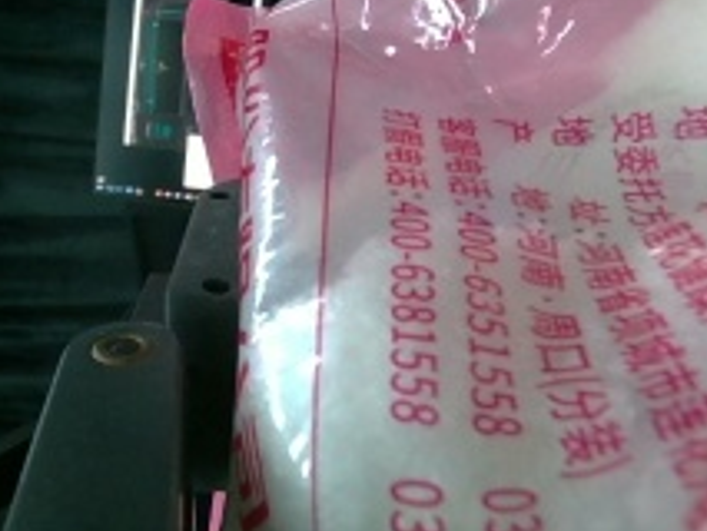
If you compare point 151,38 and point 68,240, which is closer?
point 151,38

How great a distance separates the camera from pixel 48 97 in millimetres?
2462

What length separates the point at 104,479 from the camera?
5.7 centimetres

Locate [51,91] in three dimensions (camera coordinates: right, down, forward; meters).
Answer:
(-1.069, -0.616, 2.458)

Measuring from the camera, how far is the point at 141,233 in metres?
2.288

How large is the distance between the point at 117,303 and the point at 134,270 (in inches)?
5.54

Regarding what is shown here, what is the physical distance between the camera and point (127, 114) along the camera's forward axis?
77.65 inches

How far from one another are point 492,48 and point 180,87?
6.295ft

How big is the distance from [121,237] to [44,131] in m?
0.462

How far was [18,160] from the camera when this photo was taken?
2506 mm

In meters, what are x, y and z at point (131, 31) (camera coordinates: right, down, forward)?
(-0.616, -0.647, 1.930)

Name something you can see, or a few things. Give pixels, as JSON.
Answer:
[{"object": "bag", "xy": [632, 273]}]

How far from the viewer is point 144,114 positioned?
197.0 centimetres

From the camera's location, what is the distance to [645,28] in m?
0.147

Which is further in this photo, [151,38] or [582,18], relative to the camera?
[151,38]

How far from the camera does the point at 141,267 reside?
2466 mm

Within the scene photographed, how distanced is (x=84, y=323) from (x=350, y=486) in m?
2.755
